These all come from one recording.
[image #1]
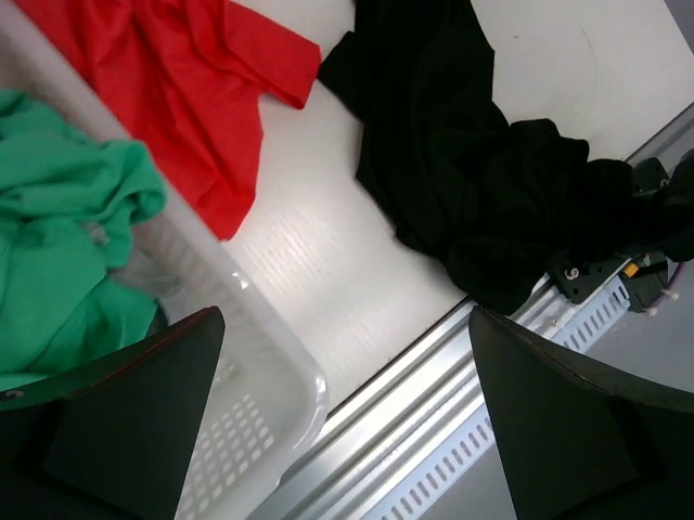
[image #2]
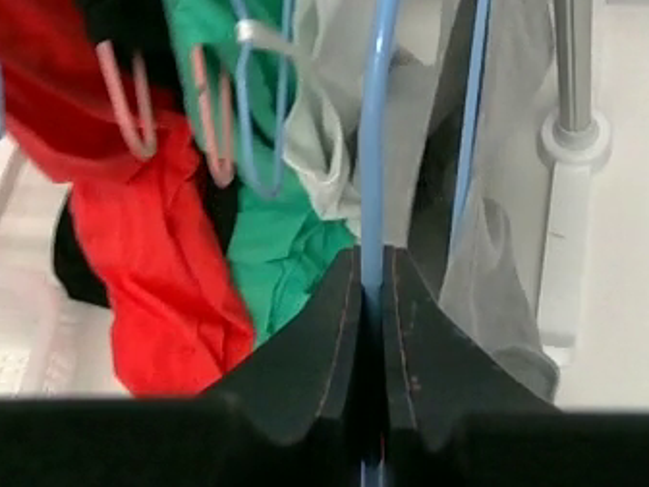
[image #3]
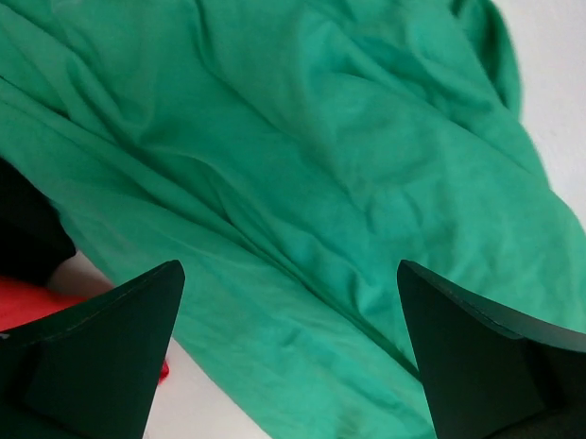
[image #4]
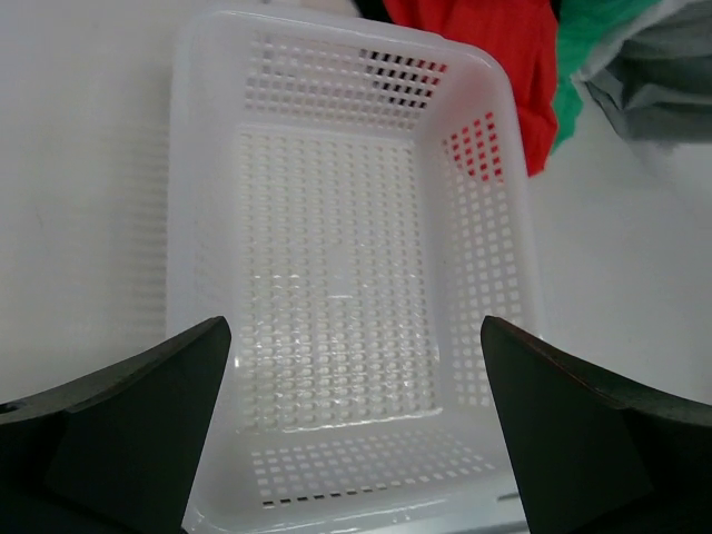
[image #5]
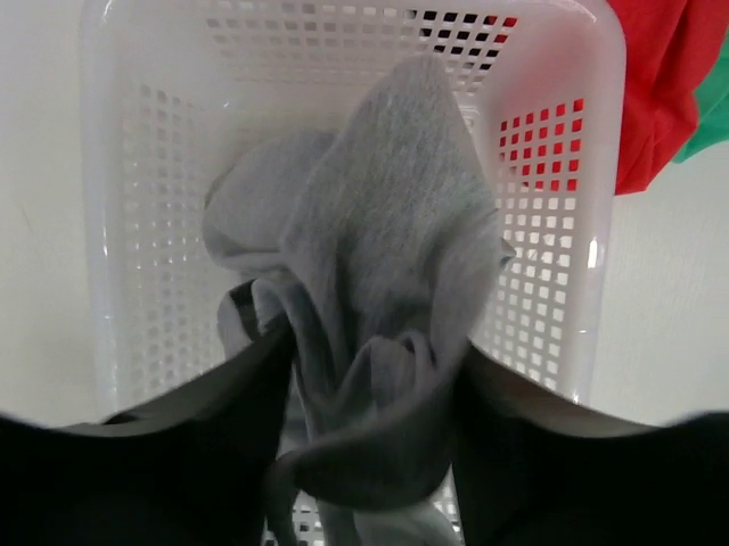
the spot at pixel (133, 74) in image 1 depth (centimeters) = 29.1
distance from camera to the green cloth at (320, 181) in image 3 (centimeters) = 19.9
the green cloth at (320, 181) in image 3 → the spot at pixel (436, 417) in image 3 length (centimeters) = 12.3
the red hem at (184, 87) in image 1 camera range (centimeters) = 31.0
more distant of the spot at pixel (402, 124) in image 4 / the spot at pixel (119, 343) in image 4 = spot at pixel (402, 124) in image 4
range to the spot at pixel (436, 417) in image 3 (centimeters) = 11.1
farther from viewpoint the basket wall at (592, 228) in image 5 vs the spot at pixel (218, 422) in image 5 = basket wall at (592, 228) in image 5
